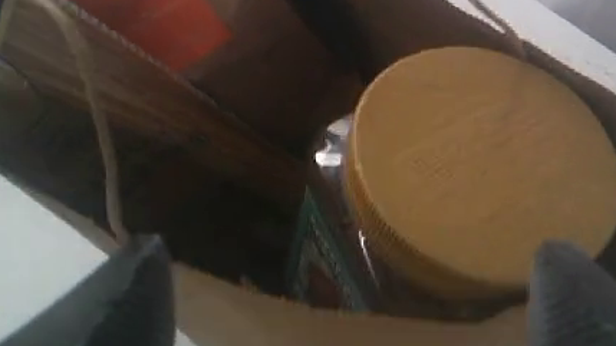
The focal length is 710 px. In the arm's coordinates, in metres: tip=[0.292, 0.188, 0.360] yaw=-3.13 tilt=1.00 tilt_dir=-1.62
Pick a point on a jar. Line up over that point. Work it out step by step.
Jar: pixel (468, 158)
Going straight down, the gripper lands: below the image
Offset right in the image ≈ 0.047 m
Offset up in the image ≈ 0.076 m
Image right, in the arm's axes = (cos(yaw), sin(yaw)) = (cos(-3.13), sin(-3.13)) = (-1.000, -0.012)
Image up, in the arm's axes = (-sin(yaw), cos(yaw)) = (0.012, -1.000)
Move = offset right × image right + offset up × image up = 0.047 × (-1.000, -0.012) + 0.076 × (0.012, -1.000) = (-0.046, -0.077) m
Goal = tip + move = (0.292, 0.188) + (-0.046, -0.077) = (0.246, 0.111) m
Length of the move = √((-0.046)² + (-0.077)²) = 0.090 m
Lined up before the move (within 0.02 m)? 0.090 ≥ 0.02, so no
